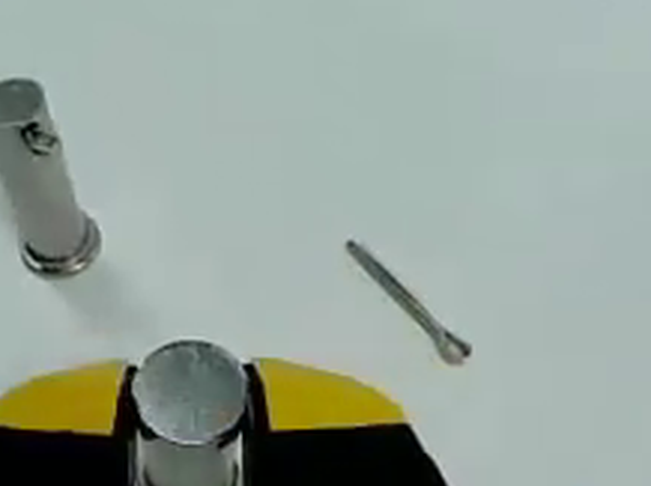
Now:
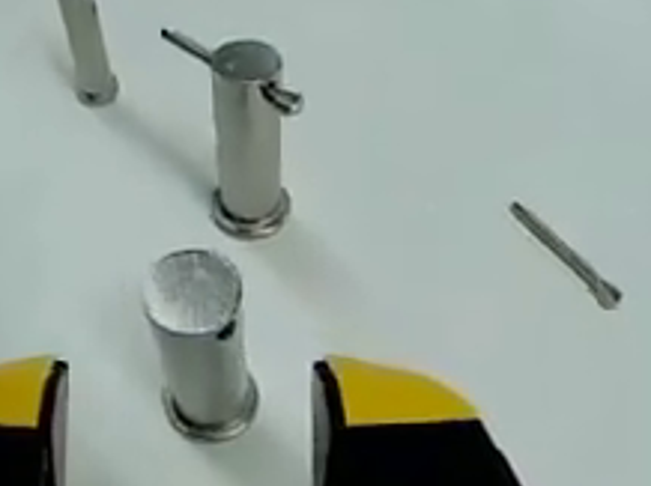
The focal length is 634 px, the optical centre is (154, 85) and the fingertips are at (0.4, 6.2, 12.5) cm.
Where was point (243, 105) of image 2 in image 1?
[16, 146]
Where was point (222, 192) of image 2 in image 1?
[22, 231]
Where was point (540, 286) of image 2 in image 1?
[372, 334]
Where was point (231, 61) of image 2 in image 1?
out of view
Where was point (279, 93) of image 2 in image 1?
[37, 136]
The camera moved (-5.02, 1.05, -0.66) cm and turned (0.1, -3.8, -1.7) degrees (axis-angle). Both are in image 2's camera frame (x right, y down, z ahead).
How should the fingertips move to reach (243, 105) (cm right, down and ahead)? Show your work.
Match in image 1: (16, 146)
Lens distortion: small
Corrected for the turn = (16, 146) rotated by (-0.1, 3.8, 1.7) degrees = (58, 143)
Shift in x = 58 - 243 = -185 px
Pixels from centre = 58 - 154 = -96 px
Depth = (focal length × move right - pixels from centre × move ahead) / shift = (634 × (-5.02) - (-96) × (-0.66)) / (-185) = (-3182.68 - 63.36) / (-185) = -3246.04 / (-185) = 17.5 cm
Right of the camera = (x - centre x) × depth / focal length = (243 - 154) × 17.5 / 634 = 2.5 cm
Down from the camera = (y - centre y) × depth / focal length = (105 - 85) × 17.5 / 634 = 0.6 cm
From the fingertips = (right, down, depth) - fingertips = (2.5, 0.6, 17.5) - (0.4, 6.2, 12.5) = (2.1, -5.6, 5.0) cm
Would closing now pinch that exact spot? no
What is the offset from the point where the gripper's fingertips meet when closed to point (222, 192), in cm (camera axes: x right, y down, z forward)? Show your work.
Match in image 1: (22, 231)
Lens distortion: small
Corrected for the turn = (22, 231) rotated by (-0.1, 3.8, 1.7) degrees = (61, 227)
Shift in x = 61 - 222 = -161 px
Pixels from centre = 61 - 154 = -93 px
Depth = (focal length × move right - pixels from centre × move ahead) / shift = (634 × (-5.02) - (-93) × (-0.66)) / (-161) = (-3182.68 - 61.38) / (-161) = -3244.06 / (-161) = 20.1 cm
Right of the camera = (x - centre x) × depth / focal length = (222 - 154) × 20.1 / 634 = 2.2 cm
Down from the camera = (y - centre y) × depth / focal length = (192 - 85) × 20.1 / 634 = 3.4 cm
From the fingertips = (right, down, depth) - fingertips = (2.2, 3.4, 20.1) - (0.4, 6.2, 12.5) = (1.8, -2.8, 7.6) cm
Would closing now pinch that exact spot? no
